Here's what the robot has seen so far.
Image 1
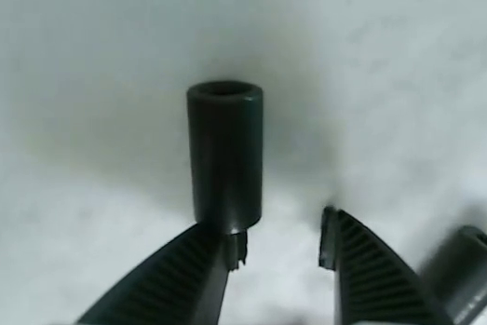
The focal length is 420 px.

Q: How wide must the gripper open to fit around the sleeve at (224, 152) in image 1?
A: 1.8 cm
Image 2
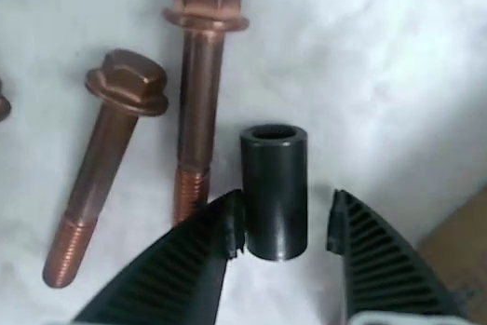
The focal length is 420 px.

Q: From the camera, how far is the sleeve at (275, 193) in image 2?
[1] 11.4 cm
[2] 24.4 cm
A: [1] 11.4 cm
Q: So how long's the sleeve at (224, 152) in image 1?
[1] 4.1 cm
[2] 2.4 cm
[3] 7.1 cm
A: [1] 4.1 cm
